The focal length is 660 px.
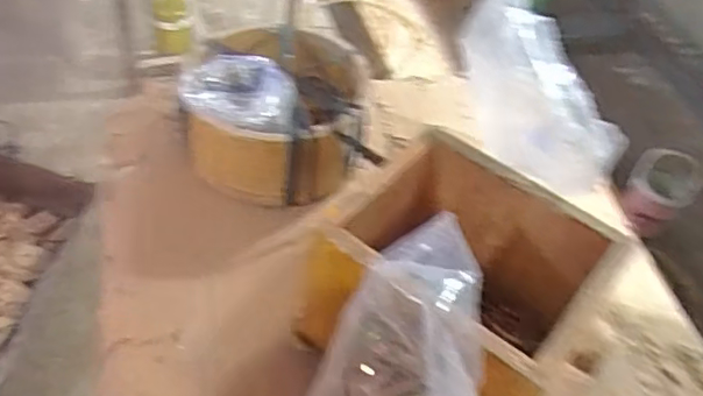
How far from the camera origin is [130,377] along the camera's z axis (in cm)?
63.6

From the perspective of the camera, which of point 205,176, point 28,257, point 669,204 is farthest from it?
point 669,204

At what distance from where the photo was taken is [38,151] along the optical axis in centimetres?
197.8

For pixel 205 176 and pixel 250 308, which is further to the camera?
pixel 205 176

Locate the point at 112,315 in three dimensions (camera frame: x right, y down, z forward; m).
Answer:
(-0.246, 0.120, 0.666)

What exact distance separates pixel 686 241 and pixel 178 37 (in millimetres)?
1730

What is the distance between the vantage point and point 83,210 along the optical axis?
5.244 ft

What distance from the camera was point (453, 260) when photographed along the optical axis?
19.24 inches

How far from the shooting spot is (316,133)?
724 millimetres

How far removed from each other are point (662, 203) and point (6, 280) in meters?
1.768

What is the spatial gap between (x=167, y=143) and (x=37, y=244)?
93.7 cm

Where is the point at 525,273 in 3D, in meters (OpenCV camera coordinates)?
(0.170, 0.074, 0.667)

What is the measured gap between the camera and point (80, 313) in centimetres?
155.0

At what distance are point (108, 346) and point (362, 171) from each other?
0.359 meters

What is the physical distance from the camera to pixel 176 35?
2.150 metres

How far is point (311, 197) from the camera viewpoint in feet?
2.584

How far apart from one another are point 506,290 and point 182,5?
1.791 metres

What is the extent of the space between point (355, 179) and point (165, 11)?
158.6 cm

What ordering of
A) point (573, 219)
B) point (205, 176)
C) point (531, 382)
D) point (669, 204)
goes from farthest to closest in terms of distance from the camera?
point (669, 204) > point (205, 176) > point (573, 219) > point (531, 382)

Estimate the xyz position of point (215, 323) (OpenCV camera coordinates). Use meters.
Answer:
(-0.139, 0.128, 0.670)

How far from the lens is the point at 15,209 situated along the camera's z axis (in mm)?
1690

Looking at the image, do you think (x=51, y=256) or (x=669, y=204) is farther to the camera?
(x=669, y=204)

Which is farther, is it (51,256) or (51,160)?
(51,160)
